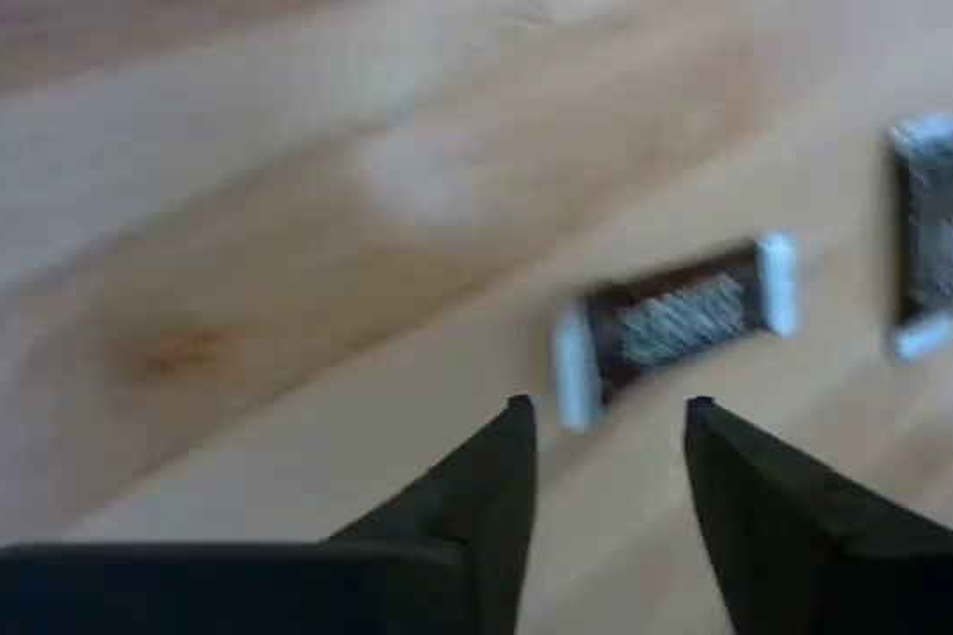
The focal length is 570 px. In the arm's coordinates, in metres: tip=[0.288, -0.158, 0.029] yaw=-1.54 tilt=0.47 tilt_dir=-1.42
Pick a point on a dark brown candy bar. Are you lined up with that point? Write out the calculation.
Dark brown candy bar: pixel (648, 320)
Going straight down, the gripper lands at: (532, 360)
Error right in the picture ≈ 0.031 m
Error up in the picture ≈ 0.007 m
Picture right, in the arm's axes = (cos(yaw), sin(yaw)) = (cos(-1.54), sin(-1.54)) = (0.031, -1.000)
Picture up, in the arm's axes = (-sin(yaw), cos(yaw)) = (1.000, 0.031)
Move = error right · picture right + error up · picture up = 0.031 · (0.031, -1.000) + 0.007 · (1.000, 0.031) = (0.008, -0.031) m
Goal = tip + move = (0.288, -0.158) + (0.008, -0.031) = (0.296, -0.189) m
Distance to move = √(0.008² + (-0.031)²) = 0.032 m
Lined up (within 0.02 m)? 0.032 ≥ 0.02, so no
